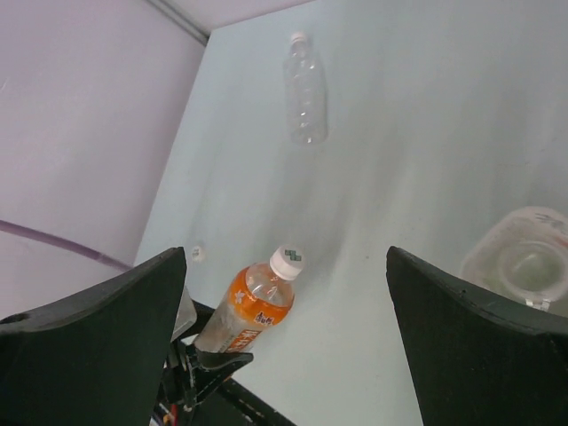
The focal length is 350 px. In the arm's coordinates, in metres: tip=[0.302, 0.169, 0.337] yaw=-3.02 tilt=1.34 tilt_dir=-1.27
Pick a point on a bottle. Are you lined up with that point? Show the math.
Bottle: pixel (257, 301)
Going straight down, the gripper lands at: (462, 315)
Error right in the picture ≈ -0.141 m
Error up in the picture ≈ 0.008 m
Picture right, in the arm's axes = (cos(yaw), sin(yaw)) = (cos(-3.02), sin(-3.02)) = (-0.993, -0.121)
Picture up, in the arm's axes = (-sin(yaw), cos(yaw)) = (0.121, -0.993)
Move = error right × picture right + error up × picture up = -0.141 × (-0.993, -0.121) + 0.008 × (0.121, -0.993) = (0.141, 0.009) m
Target = tip + move = (0.302, 0.169) + (0.141, 0.009) = (0.443, 0.178) m
Length of the move = √(0.141² + 0.009²) = 0.141 m
Lined up (within 0.02 m)? 0.141 ≥ 0.02, so no
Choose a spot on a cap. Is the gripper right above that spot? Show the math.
Cap: pixel (287, 261)
Going straight down, the gripper lands at: (462, 315)
Error right in the picture ≈ -0.111 m
Error up in the picture ≈ 0.045 m
Picture right, in the arm's axes = (cos(yaw), sin(yaw)) = (cos(-3.02), sin(-3.02)) = (-0.993, -0.121)
Picture up, in the arm's axes = (-sin(yaw), cos(yaw)) = (0.121, -0.993)
Move = error right × picture right + error up × picture up = -0.111 × (-0.993, -0.121) + 0.045 × (0.121, -0.993) = (0.116, -0.031) m
Target = tip + move = (0.302, 0.169) + (0.116, -0.031) = (0.418, 0.138) m
Length of the move = √(0.116² + (-0.031)²) = 0.120 m
Lined up (within 0.02 m)? 0.120 ≥ 0.02, so no
